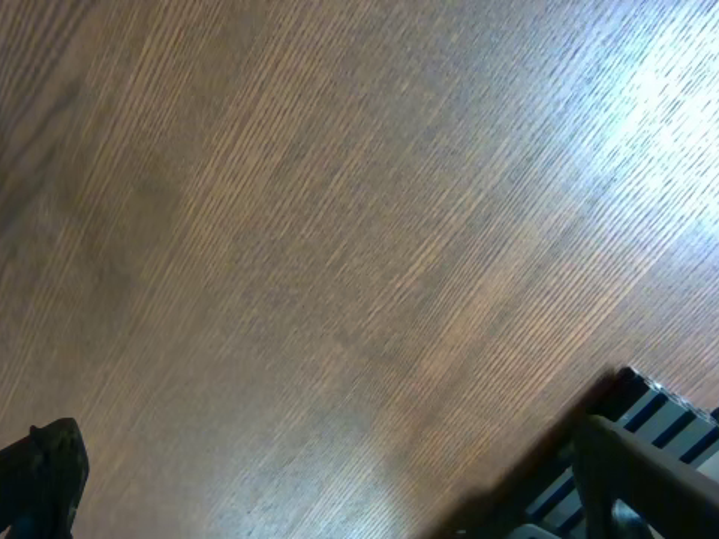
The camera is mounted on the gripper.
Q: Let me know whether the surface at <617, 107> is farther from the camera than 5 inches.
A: yes
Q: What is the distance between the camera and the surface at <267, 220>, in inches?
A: Its depth is about 9.5 inches.
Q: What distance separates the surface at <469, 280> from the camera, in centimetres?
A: The camera is 25.9 centimetres from the surface at <469, 280>.
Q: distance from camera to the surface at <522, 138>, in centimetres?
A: That's 23.3 centimetres.
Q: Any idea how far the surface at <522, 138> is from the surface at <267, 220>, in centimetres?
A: About 12.8 centimetres, straight-line.
